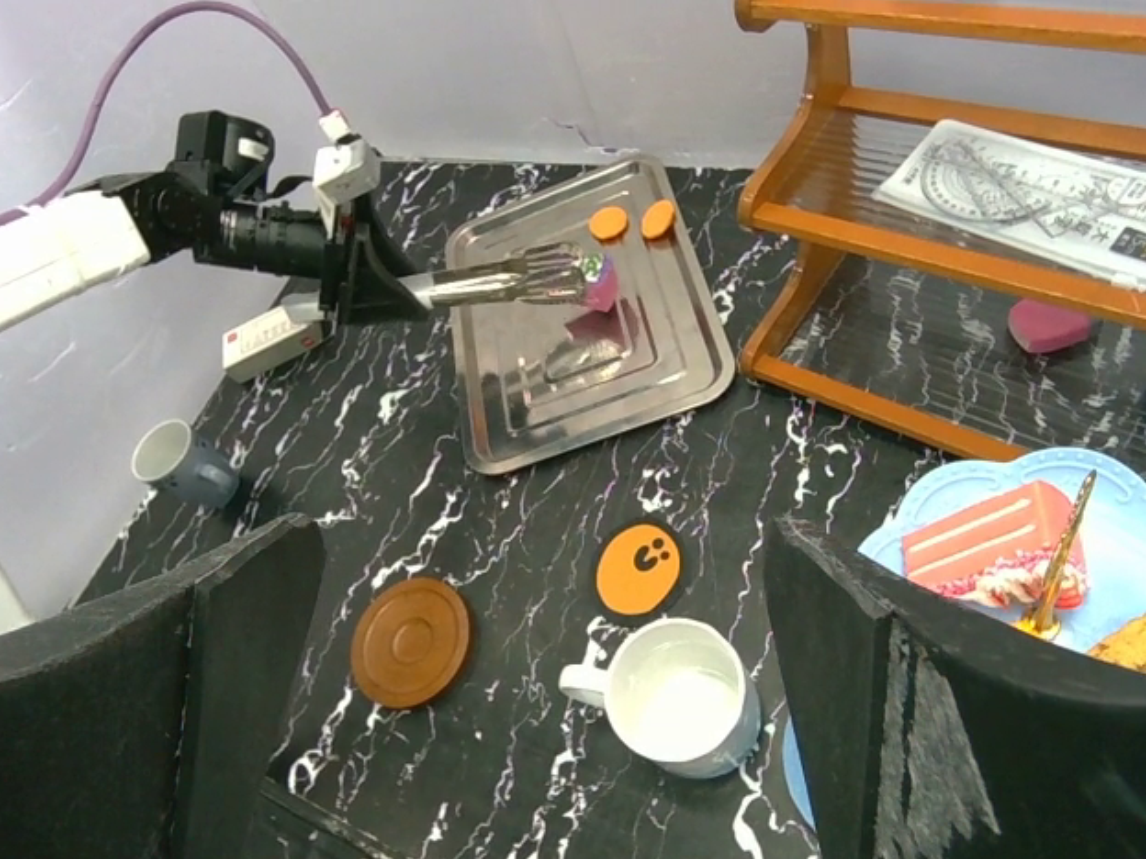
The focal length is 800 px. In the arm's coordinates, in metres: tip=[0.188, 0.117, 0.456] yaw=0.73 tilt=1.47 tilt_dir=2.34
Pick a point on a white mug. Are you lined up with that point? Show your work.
White mug: at (676, 696)
Where the gripper would land if lowered vertically: (817, 831)
Gap right in the picture ≈ -0.074 m
Gap up in the picture ≈ 0.082 m
Picture right, in the arm's axes = (cos(yaw), sin(yaw)) = (cos(0.73), sin(0.73)) = (0.745, 0.667)
Picture up, in the arm's axes = (-sin(yaw), cos(yaw)) = (-0.667, 0.745)
Move = gap right · picture right + gap up · picture up = -0.074 · (0.745, 0.667) + 0.082 · (-0.667, 0.745) = (-0.110, 0.012) m
New position = tip + move = (0.188, 0.117) + (-0.110, 0.012) = (0.078, 0.129) m
Length of the move = √((-0.110)² + 0.012²) = 0.111 m
Lined up (within 0.02 m)? 0.111 ≥ 0.02, so no
